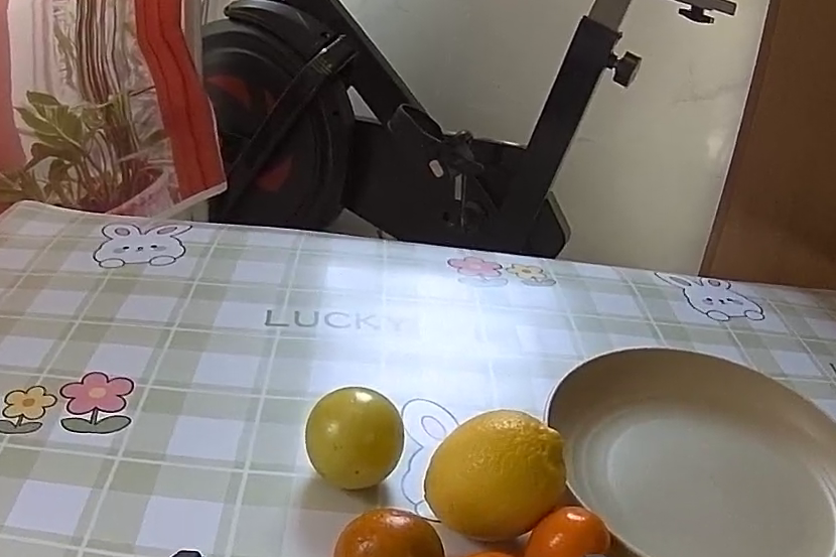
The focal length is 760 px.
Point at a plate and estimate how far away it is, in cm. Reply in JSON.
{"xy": [724, 478], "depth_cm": 37.8}
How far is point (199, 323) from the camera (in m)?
0.46
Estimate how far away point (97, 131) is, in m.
1.07
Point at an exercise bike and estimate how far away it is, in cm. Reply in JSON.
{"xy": [288, 59], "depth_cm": 120.5}
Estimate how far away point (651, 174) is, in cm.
131.3
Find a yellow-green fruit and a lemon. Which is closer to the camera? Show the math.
Yellow-green fruit: at (355, 428), depth ≈ 33.4 cm
Lemon: at (495, 473), depth ≈ 30.3 cm
Comparison: 30.3 < 33.4
Answer: lemon
